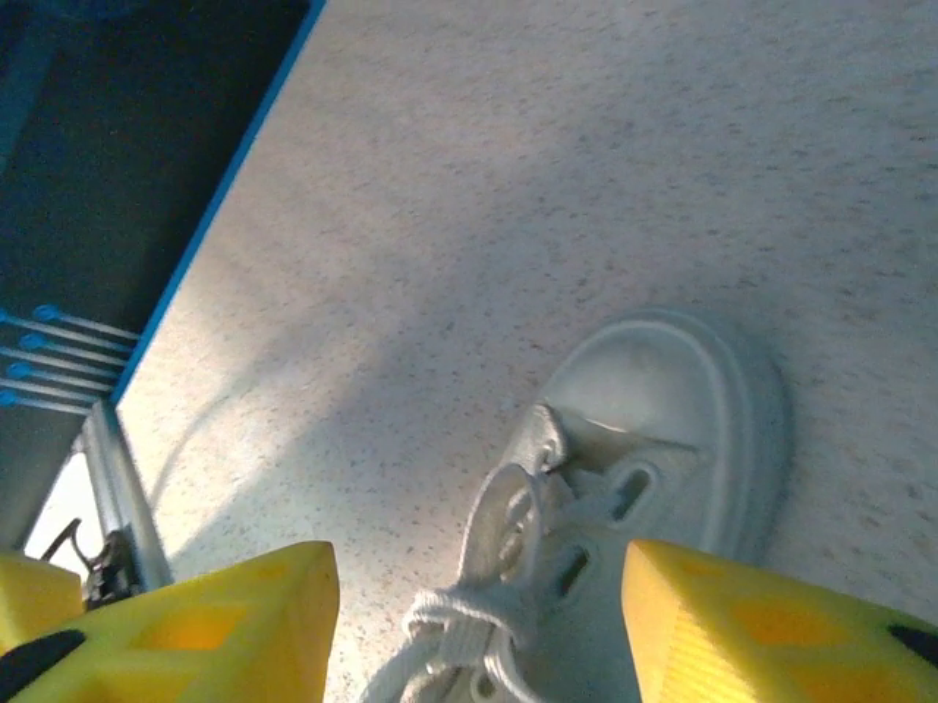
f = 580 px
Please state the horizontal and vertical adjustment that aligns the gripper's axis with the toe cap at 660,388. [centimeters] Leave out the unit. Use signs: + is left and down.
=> [-6.0, 2.0]
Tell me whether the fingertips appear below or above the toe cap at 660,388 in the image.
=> below
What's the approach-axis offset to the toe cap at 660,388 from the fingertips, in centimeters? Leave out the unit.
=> 9.6
